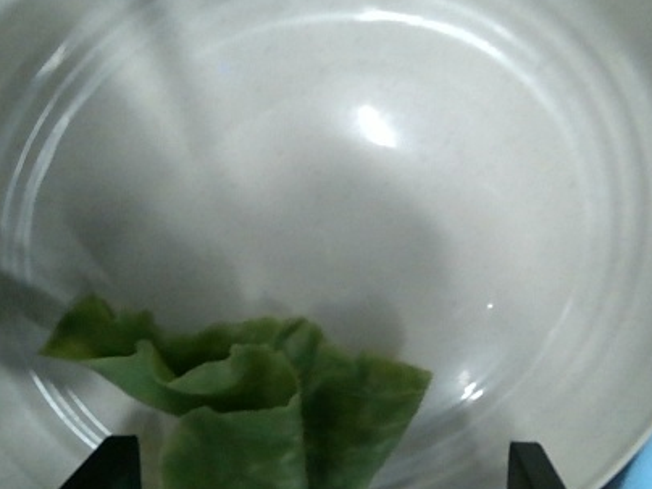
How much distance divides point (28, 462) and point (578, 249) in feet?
0.515

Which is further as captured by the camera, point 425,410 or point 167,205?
point 425,410

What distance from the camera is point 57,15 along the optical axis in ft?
0.372

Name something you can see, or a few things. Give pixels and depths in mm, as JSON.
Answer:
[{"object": "beige plate", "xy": [330, 83], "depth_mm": 143}, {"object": "green lettuce", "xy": [265, 488], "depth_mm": 164}]

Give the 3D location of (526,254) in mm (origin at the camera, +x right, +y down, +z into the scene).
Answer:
(56, 3, 173)

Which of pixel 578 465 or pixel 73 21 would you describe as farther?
pixel 578 465

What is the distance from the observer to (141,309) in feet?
0.529

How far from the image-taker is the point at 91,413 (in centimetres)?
17.1

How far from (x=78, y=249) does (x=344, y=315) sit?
0.228 feet

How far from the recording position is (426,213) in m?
0.163

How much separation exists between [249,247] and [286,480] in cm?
6.2

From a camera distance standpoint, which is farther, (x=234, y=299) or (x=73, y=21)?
(x=234, y=299)

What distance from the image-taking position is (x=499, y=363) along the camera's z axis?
189 millimetres

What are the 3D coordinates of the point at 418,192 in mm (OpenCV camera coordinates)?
(24, -13, 159)

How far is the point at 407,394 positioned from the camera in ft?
0.559

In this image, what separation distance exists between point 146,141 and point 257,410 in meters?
0.069

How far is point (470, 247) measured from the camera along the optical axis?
169mm

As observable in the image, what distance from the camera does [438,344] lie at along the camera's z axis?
18.2 centimetres
